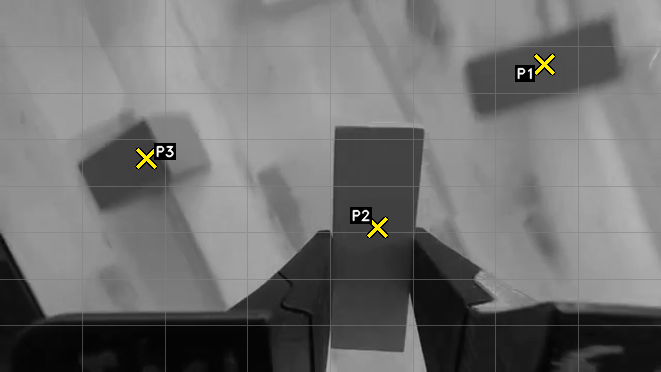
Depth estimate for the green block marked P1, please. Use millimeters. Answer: The camera is 155 mm from the green block marked P1.
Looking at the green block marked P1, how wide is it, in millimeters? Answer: Approximately 28 mm.
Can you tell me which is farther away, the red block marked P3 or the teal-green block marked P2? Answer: I think the red block.
